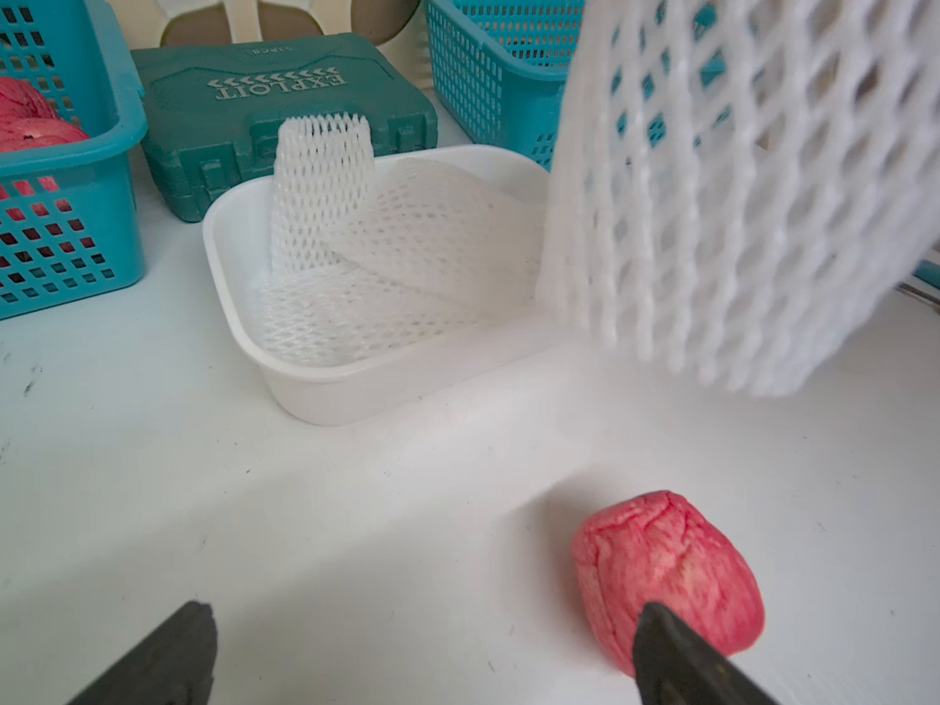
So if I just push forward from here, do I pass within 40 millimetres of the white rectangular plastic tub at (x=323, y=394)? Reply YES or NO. NO
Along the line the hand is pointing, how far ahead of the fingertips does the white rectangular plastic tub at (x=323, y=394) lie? 135 millimetres
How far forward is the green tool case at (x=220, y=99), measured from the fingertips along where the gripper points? 354 millimetres
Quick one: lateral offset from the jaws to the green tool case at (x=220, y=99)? left: 170 millimetres
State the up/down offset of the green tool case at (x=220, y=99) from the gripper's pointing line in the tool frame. up: 122 millimetres
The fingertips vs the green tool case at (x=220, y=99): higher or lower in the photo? lower
